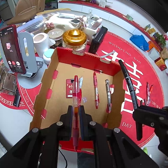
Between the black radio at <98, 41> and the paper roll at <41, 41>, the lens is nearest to the paper roll.
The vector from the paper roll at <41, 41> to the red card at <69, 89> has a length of 20.3 cm.
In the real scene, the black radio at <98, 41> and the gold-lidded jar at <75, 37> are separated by 8.9 cm, point to point.
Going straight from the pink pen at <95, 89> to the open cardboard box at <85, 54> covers 13.1 cm.
